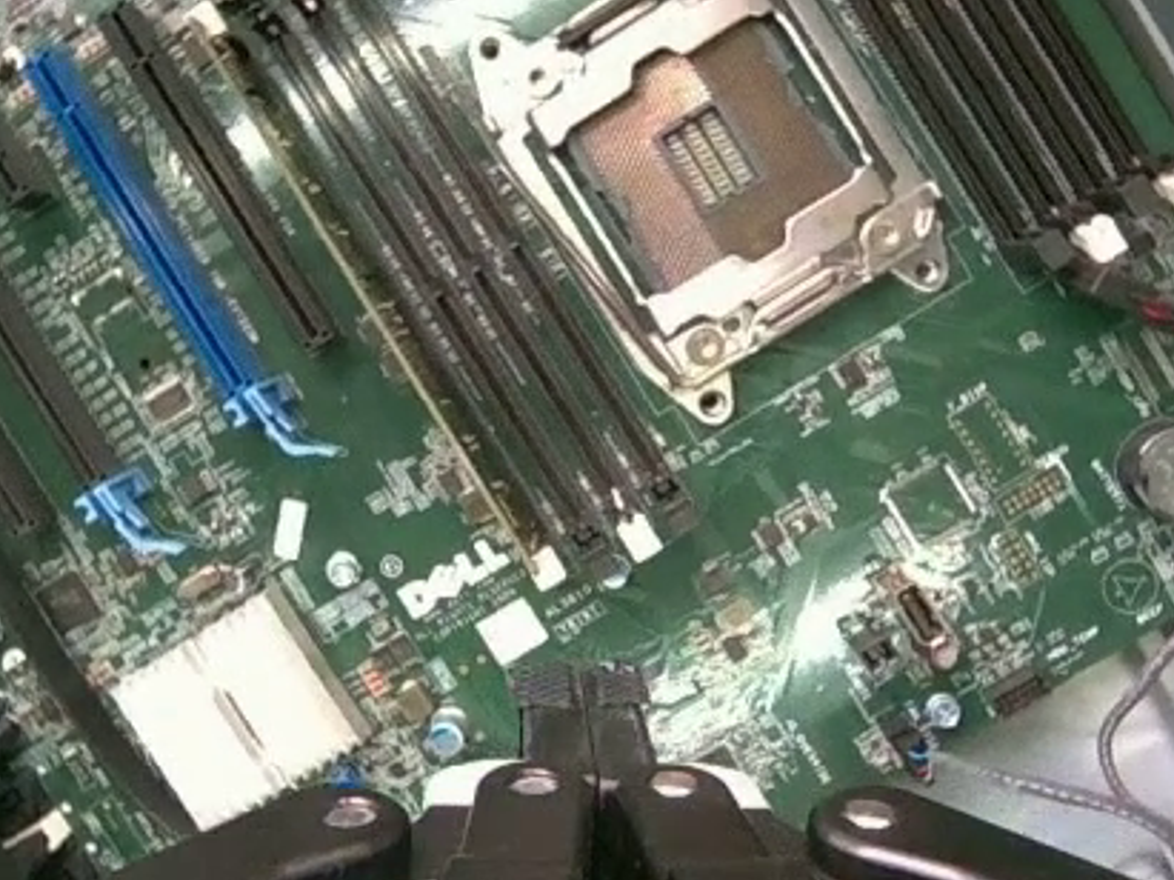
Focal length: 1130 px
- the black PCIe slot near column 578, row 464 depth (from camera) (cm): 25.6
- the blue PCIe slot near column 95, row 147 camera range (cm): 25.3
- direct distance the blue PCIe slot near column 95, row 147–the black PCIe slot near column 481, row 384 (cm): 10.2
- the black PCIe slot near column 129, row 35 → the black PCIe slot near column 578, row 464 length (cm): 14.1
